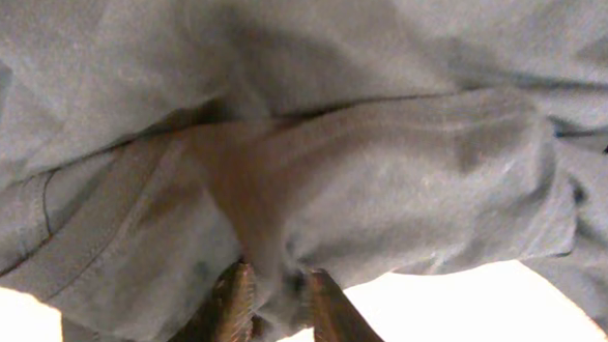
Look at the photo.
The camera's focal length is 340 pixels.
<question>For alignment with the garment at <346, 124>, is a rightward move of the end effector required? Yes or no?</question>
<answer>Yes</answer>
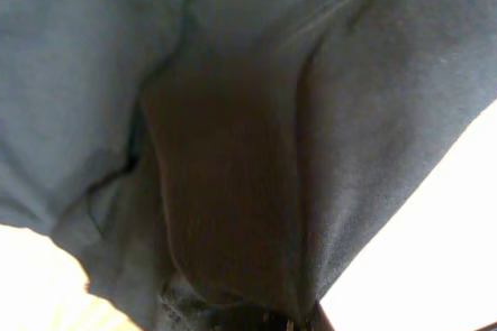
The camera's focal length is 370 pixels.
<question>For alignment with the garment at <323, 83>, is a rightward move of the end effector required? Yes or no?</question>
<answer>Yes</answer>
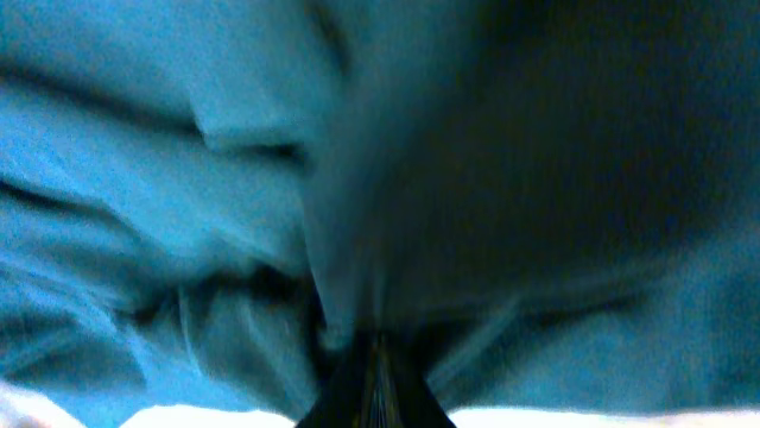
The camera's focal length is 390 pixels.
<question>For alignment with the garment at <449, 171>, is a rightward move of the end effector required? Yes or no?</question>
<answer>Yes</answer>
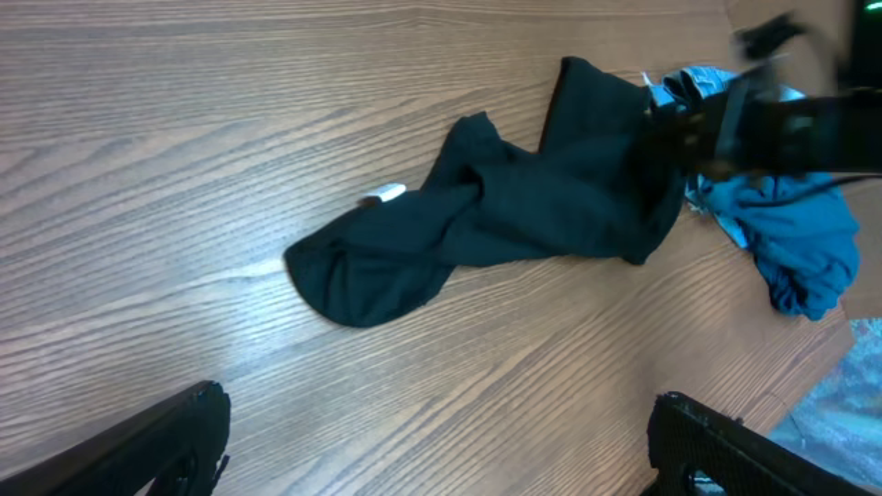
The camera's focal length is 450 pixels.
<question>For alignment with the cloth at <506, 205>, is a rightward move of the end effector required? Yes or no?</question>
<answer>Yes</answer>
